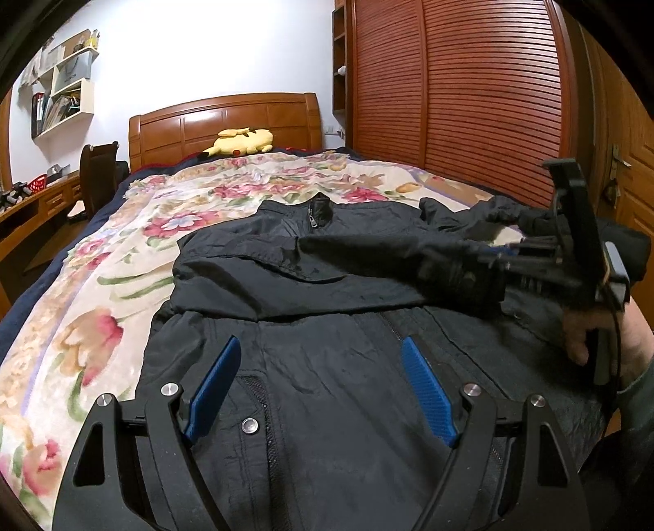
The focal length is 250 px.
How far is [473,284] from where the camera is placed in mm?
223

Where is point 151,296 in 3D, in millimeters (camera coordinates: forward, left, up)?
(306, 245, -32)

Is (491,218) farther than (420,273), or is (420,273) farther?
(491,218)

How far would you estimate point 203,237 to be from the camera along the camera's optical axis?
1.187ft

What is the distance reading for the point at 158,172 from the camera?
3.927 feet

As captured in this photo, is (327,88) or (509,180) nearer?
(509,180)

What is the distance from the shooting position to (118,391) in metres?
0.172

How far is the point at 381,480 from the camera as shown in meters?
0.114

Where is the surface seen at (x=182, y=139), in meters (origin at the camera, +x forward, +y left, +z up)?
(1.321, 0.912, 0.893)

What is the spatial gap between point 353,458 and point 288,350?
112 mm

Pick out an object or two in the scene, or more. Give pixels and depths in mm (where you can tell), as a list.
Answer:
- floral bedcover (102,294)
- yellow plush toy (241,141): 1337 mm
- black zip jacket (311,380): 189 mm
- wooden headboard (225,119): 1387 mm

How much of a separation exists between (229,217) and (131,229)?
1.020 ft

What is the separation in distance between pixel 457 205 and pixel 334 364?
0.599 meters

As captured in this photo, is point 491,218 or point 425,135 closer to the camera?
point 491,218

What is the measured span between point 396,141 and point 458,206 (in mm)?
752

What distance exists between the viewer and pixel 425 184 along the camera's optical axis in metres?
0.712

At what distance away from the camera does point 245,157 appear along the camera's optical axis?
1323mm

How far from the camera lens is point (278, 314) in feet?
0.833
